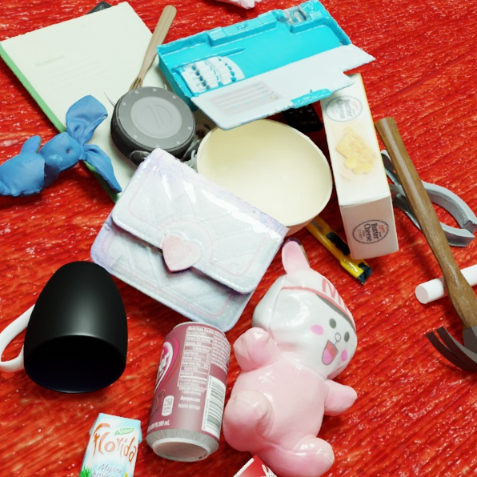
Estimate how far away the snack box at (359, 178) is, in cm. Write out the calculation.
Opposite edges: (351, 77), (389, 254)
Actual size parallel to the image plane ≈ 21.4 cm
Size in pixels = √((389 − 351)² + (254 − 77)²) = 181 px
Focal length ≈ 730 px
Depth = focal length × actual size / size in pixels = 730 × 21.4 / 181 = 86.3 cm
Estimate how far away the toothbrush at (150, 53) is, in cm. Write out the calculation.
Opposite edges: (172, 5), (134, 89)
Actual size parallel to the image plane ≈ 11.1 cm
Size in pixels = √((172 − 134)² + (89 − 5)²) = 92 px
Depth = focal length × actual size / size in pixels = 730 × 11.1 / 92 = 88.1 cm
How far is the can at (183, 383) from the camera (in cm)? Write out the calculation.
Opposite edges: (200, 323), (179, 461)
Actual size parallel to the image plane ≈ 12.7 cm
Size in pixels = √((200 − 179)² + (461 − 323)²) = 140 px
Depth = focal length × actual size / size in pixels = 730 × 12.7 / 140 = 66.2 cm
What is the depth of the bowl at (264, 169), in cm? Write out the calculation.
Opposite edges: (209, 132), (323, 209)
Actual size parallel to the image plane ≈ 15.4 cm
Size in pixels = √((323 − 209)² + (209 − 132)²) = 138 px
Depth = focal length × actual size / size in pixels = 730 × 15.4 / 138 = 81.5 cm
